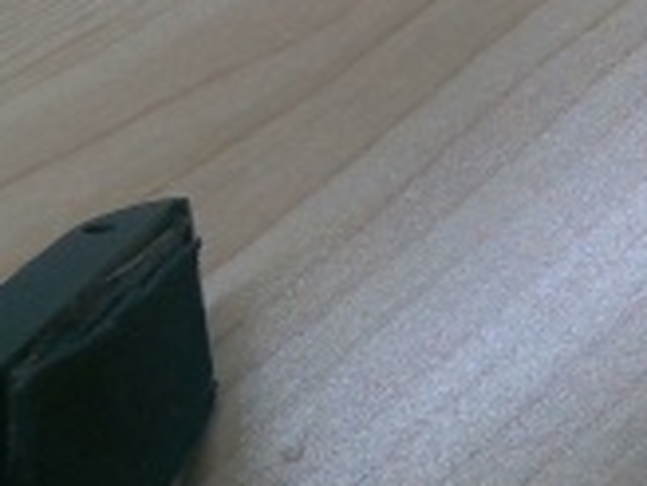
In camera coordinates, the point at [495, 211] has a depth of 0.110 m.
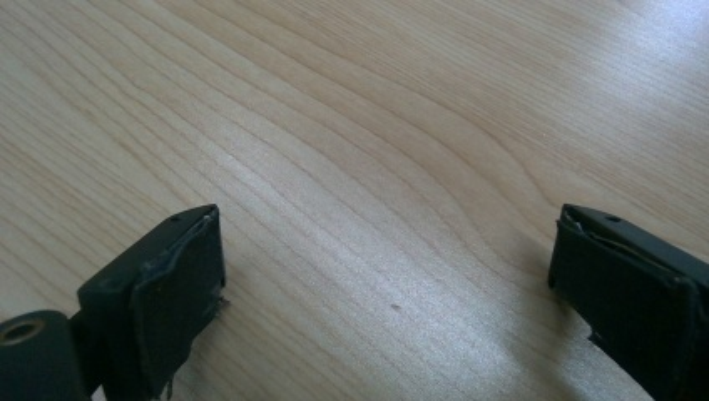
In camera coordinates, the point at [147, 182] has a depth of 0.115 m.
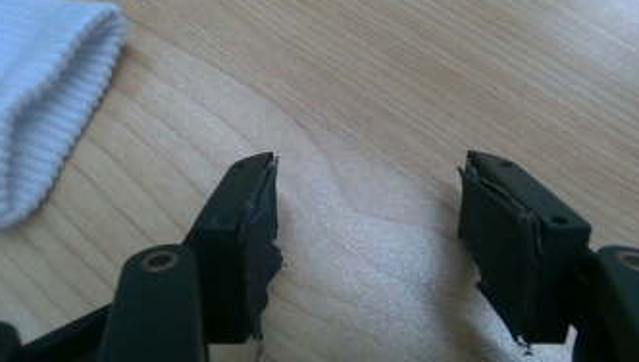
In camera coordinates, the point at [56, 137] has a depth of 0.120 m.
